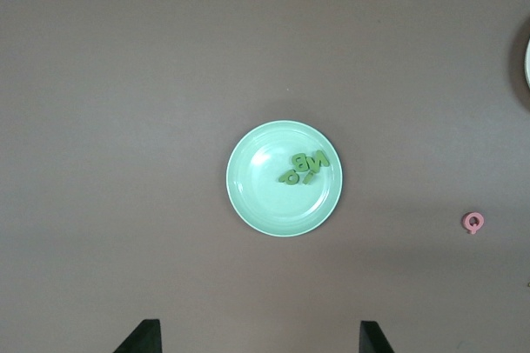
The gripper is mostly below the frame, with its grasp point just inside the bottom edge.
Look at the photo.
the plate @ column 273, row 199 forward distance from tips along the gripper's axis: 0.447 metres
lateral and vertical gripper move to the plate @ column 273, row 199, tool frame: 0.004 metres to the left, 0.046 metres up
